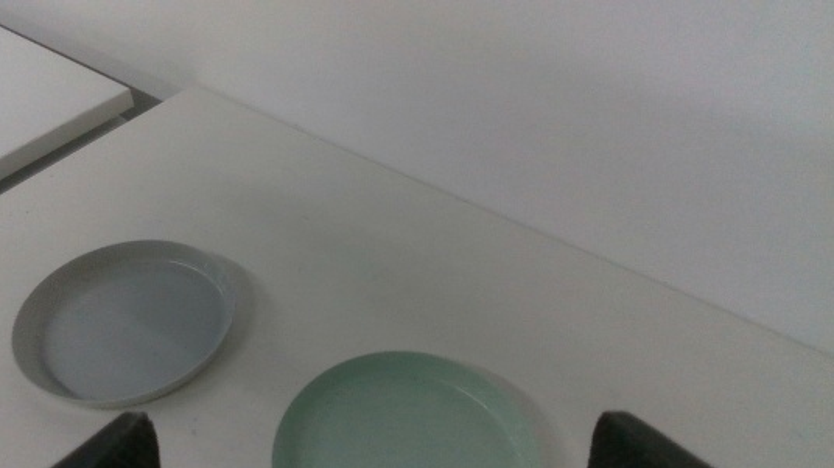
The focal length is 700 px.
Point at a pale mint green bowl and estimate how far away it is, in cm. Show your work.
Location: (406, 457)
Edge pixels: (273, 455), (545, 455)
Size in pixels = 545 − 273 = 272 px
Actual size ≈ 19.5 cm
Depth = focal length × actual size / size in pixels = 700 × 19.5 / 272 = 50.2 cm
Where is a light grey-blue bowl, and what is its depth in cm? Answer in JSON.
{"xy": [129, 324], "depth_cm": 61.3}
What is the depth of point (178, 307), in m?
0.623
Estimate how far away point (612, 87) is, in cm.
56.3
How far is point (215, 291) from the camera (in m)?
0.634
